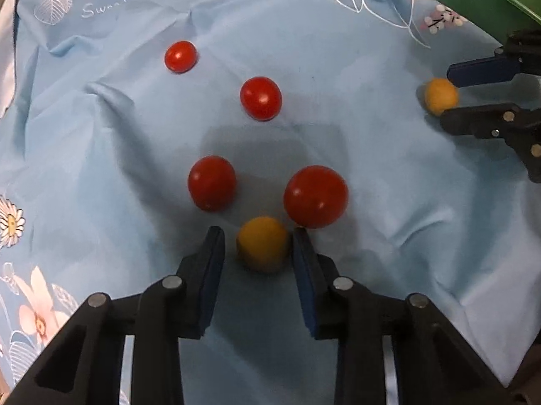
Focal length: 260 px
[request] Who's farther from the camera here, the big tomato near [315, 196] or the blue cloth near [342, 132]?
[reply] the blue cloth
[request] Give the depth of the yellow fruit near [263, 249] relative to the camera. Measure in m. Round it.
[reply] 0.11 m
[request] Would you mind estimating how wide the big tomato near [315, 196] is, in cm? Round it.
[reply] 3 cm
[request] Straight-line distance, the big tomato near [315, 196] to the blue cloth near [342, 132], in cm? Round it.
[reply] 6 cm
